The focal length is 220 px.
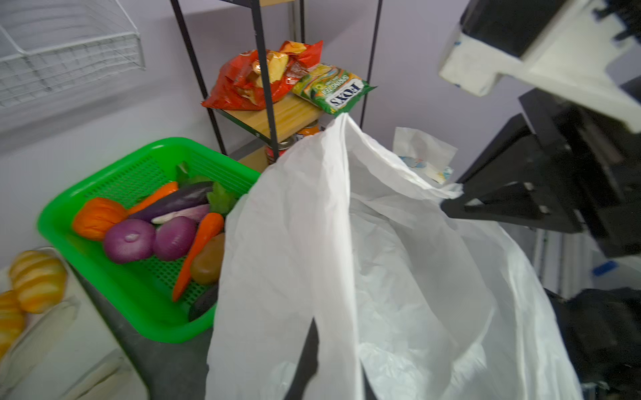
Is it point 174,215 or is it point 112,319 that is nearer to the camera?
point 112,319

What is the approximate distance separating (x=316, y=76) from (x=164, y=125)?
1.177ft

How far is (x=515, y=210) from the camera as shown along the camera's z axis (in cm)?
16.0

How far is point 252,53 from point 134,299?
1.168 ft

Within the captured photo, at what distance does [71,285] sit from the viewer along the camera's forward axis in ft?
1.234

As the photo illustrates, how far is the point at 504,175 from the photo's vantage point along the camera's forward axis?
0.141m

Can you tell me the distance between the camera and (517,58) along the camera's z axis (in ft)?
0.317

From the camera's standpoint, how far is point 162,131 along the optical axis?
50.8cm

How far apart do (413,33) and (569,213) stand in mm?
502

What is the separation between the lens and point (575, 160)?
0.399 feet

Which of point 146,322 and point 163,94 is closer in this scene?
point 146,322

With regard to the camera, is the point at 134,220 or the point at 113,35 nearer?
the point at 113,35

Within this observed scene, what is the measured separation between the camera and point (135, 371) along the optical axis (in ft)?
0.996

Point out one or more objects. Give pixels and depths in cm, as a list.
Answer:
- green plastic basket [149,180]: 47.8 cm
- orange toy carrot [209,229]: 39.9 cm

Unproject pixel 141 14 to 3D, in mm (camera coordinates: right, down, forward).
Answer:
(-323, -300, 396)

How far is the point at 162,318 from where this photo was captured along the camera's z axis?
290 millimetres

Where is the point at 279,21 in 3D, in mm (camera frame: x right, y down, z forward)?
(-124, -454, 622)

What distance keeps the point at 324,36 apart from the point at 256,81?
1.294 ft
